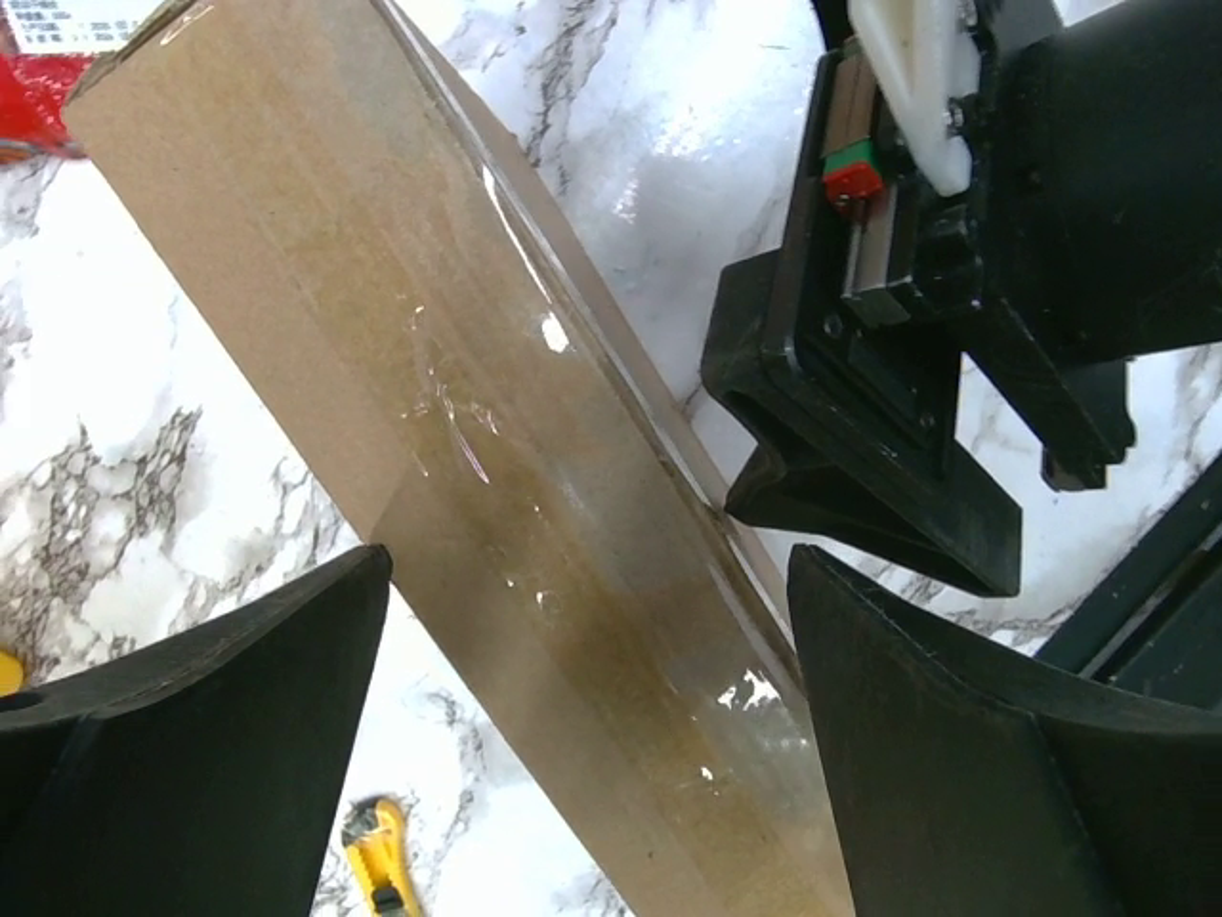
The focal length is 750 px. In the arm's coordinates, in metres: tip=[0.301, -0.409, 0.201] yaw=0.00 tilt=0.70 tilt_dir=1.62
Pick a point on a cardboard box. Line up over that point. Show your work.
Cardboard box: pixel (388, 272)
Where the gripper would land: (584, 561)
Gap right in the image ≈ -0.035 m
Gap up in the image ≈ 0.056 m
Image right, in the arm's axes = (cos(yaw), sin(yaw)) = (cos(0.00), sin(0.00)) = (1.000, 0.000)
Image up, in the arm's axes = (-sin(yaw), cos(yaw)) = (0.000, 1.000)
Move = gap right × image right + gap up × image up = -0.035 × (1.000, 0.000) + 0.056 × (0.000, 1.000) = (-0.035, 0.056) m
Goal = tip + move = (0.301, -0.409) + (-0.035, 0.056) = (0.266, -0.353) m
Length of the move = √((-0.035)² + 0.056²) = 0.066 m
Lined up to begin with (within 0.02 m)? 0.066 ≥ 0.02, so no
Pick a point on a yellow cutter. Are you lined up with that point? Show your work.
Yellow cutter: pixel (375, 830)
Where the gripper would land: (584, 561)
Gap right in the image ≈ -0.123 m
Gap up in the image ≈ -0.199 m
Image right, in the arm's axes = (cos(yaw), sin(yaw)) = (cos(0.00), sin(0.00)) = (1.000, 0.000)
Image up, in the arm's axes = (-sin(yaw), cos(yaw)) = (0.000, 1.000)
Move = gap right × image right + gap up × image up = -0.123 × (1.000, 0.000) + (-0.199) × (0.000, 1.000) = (-0.123, -0.199) m
Goal = tip + move = (0.301, -0.409) + (-0.123, -0.199) = (0.178, -0.608) m
Length of the move = √((-0.123)² + (-0.199)²) = 0.234 m
Lined up (within 0.02 m)? 0.234 ≥ 0.02, so no
